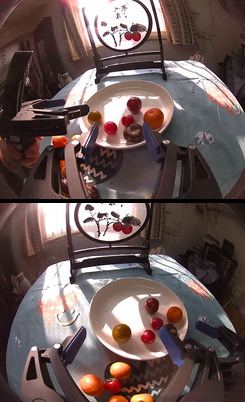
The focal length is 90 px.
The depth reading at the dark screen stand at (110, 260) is 15.7 in.
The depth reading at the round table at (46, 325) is 7.6 in.
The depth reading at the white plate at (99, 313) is 9.1 in.
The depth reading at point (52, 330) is 7.5 in.
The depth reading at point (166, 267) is 18.1 in.
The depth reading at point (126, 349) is 6.9 in.
